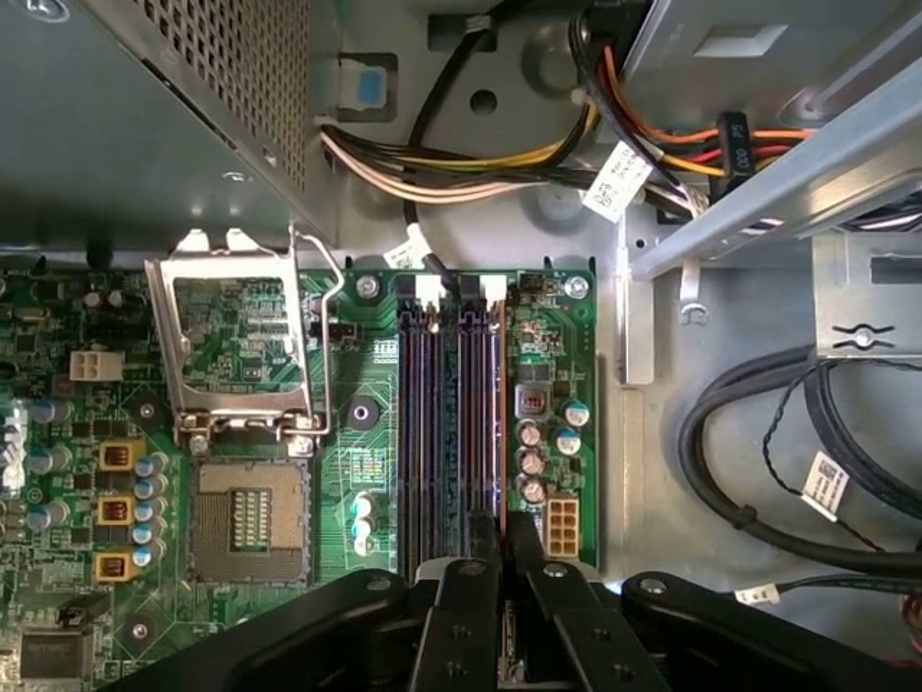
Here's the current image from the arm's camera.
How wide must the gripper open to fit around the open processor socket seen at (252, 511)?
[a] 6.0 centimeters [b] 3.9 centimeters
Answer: b
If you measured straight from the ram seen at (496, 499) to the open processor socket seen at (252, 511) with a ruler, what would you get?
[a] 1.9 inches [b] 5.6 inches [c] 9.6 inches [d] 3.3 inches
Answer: d
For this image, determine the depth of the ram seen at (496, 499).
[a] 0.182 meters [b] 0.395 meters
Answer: a
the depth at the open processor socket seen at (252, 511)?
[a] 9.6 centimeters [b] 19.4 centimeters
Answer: b
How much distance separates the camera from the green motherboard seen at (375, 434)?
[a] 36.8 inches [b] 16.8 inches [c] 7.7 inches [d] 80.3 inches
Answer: c
